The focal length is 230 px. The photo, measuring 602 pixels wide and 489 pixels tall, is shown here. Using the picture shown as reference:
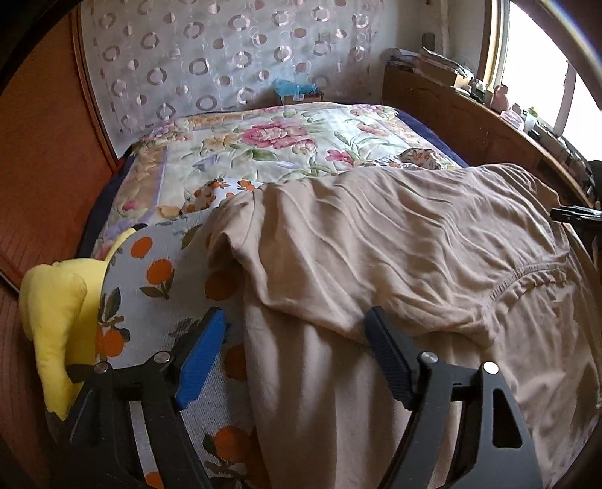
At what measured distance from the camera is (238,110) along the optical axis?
58.02 inches

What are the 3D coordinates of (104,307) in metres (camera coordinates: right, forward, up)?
(-0.137, 0.121, -0.039)

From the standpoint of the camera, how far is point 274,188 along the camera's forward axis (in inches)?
6.21

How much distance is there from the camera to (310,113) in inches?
36.82

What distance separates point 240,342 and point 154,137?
1064mm

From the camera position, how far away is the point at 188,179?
0.61m

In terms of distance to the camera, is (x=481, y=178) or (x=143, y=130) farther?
(x=143, y=130)

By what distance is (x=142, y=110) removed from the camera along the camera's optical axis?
46.09 inches

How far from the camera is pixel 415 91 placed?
131.0 cm

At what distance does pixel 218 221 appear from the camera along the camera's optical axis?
148 mm

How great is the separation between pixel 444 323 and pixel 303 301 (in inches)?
3.13

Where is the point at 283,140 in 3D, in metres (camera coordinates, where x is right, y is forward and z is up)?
(-0.041, 0.763, 0.402)

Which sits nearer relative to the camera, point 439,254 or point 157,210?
point 439,254

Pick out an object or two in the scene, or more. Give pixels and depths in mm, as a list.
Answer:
- beige shirt [376, 245]: 140 mm
- bed [263, 150]: 719 mm

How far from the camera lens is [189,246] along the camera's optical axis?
15.4 cm

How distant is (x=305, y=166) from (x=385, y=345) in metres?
0.63

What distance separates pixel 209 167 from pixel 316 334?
687 millimetres

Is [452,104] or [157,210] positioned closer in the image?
[157,210]
